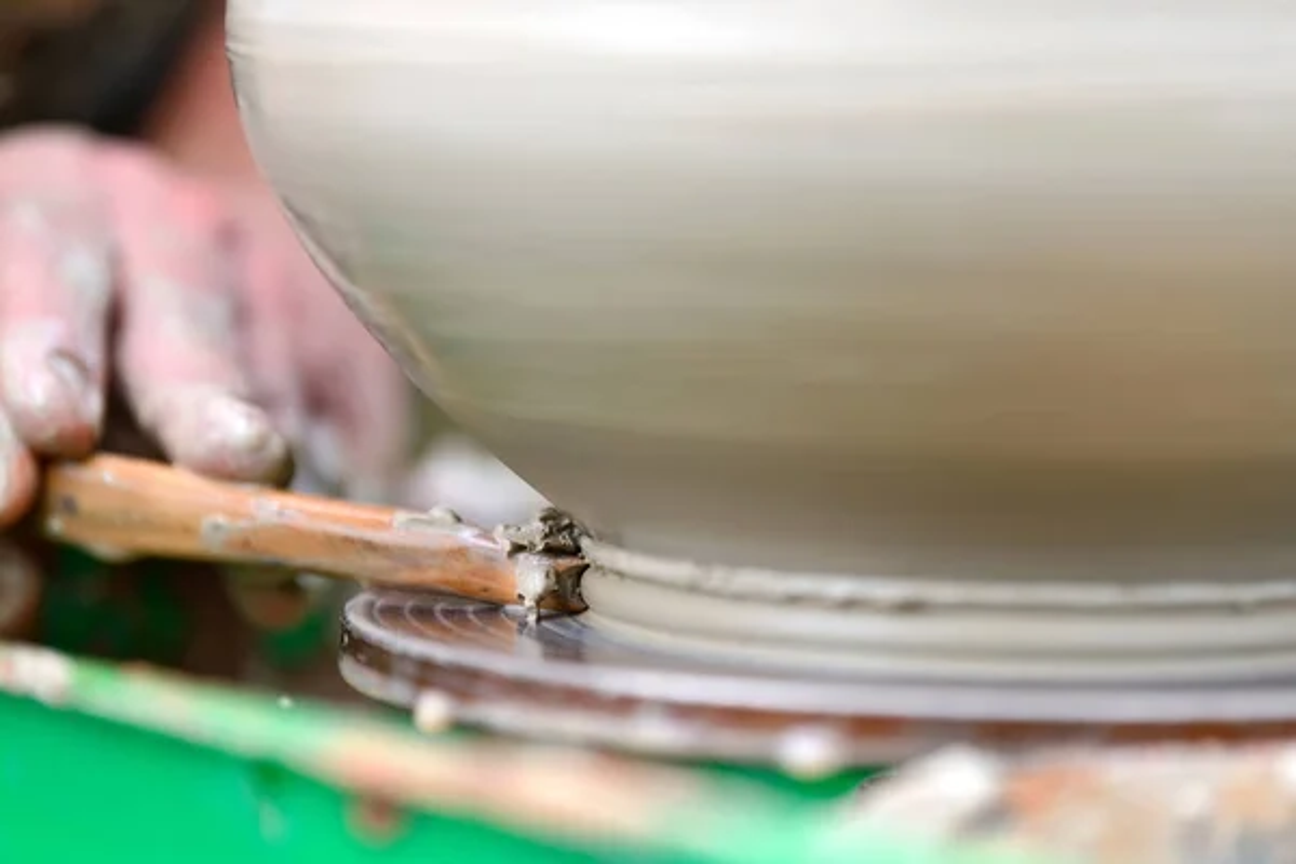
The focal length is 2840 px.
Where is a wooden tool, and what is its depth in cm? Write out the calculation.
Pixel: (279, 530)
Edge pixels: (42, 491), (577, 573)
Size in the image = √((577 - 42)² + (573 - 491)²) = 541 px
Actual size ≈ 12.0 cm
Depth = focal length × actual size / size in the image = 2840 × 12.0 / 541 = 63.0 cm
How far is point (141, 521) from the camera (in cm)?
65.8
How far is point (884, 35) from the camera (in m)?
0.46
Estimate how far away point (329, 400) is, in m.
0.90
